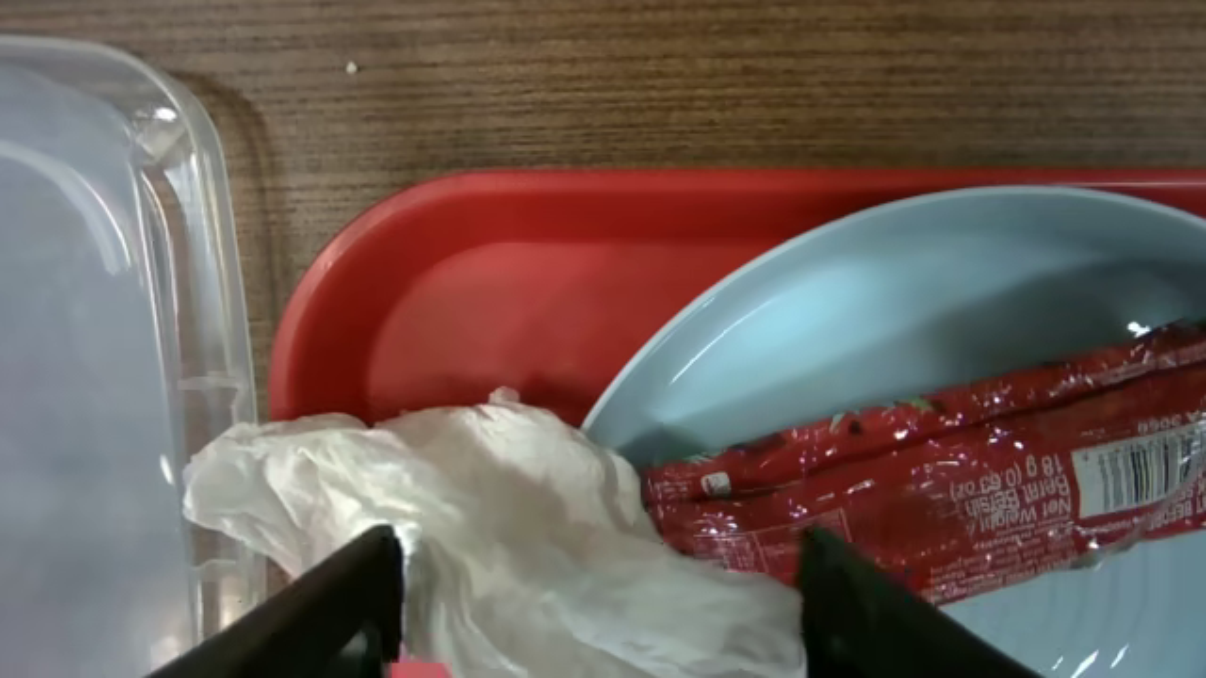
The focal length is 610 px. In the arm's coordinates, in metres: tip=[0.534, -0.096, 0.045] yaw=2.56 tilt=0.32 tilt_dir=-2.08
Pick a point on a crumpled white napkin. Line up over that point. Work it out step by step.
Crumpled white napkin: pixel (509, 518)
Where the gripper would land: (601, 507)
Error right in the picture ~ -0.016 m
Error up in the picture ~ 0.000 m
Picture right, in the arm's axes = (cos(yaw), sin(yaw)) = (cos(2.56), sin(2.56)) = (-0.836, 0.549)
Picture up, in the arm's axes = (-sin(yaw), cos(yaw)) = (-0.549, -0.836)
Move = error right * picture right + error up * picture up = -0.016 * (-0.836, 0.549) + 0.000 * (-0.549, -0.836) = (0.013, -0.009) m
Goal = tip + move = (0.534, -0.096) + (0.013, -0.009) = (0.547, -0.105) m
Distance to move = sqrt(0.013**2 + (-0.009)**2) = 0.016 m
Already lined up (within 0.02 m)? 0.016 < 0.02, so yes
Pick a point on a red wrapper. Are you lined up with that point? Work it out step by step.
Red wrapper: pixel (943, 469)
Where the gripper would land: (601, 507)
Error right in the picture ~ 0.067 m
Error up in the picture ~ 0.006 m
Picture right, in the arm's axes = (cos(yaw), sin(yaw)) = (cos(2.56), sin(2.56)) = (-0.836, 0.549)
Picture up, in the arm's axes = (-sin(yaw), cos(yaw)) = (-0.549, -0.836)
Move = error right * picture right + error up * picture up = 0.067 * (-0.836, 0.549) + 0.006 * (-0.549, -0.836) = (-0.059, 0.032) m
Goal = tip + move = (0.534, -0.096) + (-0.059, 0.032) = (0.475, -0.064) m
Distance to move = sqrt((-0.059)**2 + 0.032**2) = 0.067 m
Lined up (within 0.02 m)? 0.067 >= 0.02, so no
